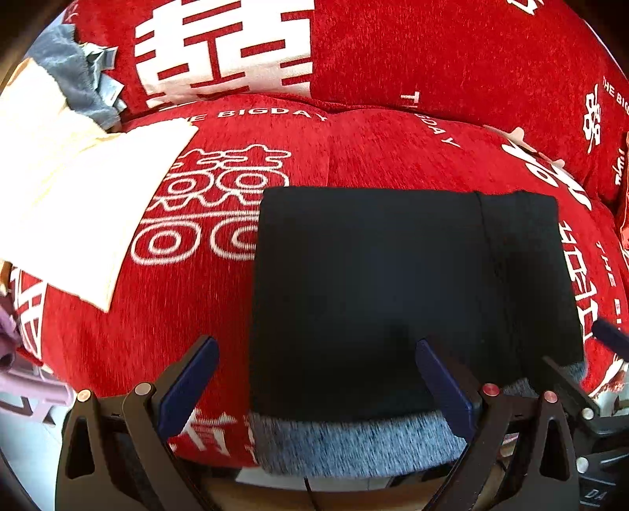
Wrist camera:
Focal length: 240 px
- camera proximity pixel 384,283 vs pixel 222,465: pixel 384,283
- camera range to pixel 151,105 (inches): 13.3
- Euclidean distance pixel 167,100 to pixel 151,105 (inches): 1.7
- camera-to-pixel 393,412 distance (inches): 4.0
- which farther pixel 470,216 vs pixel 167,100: pixel 167,100
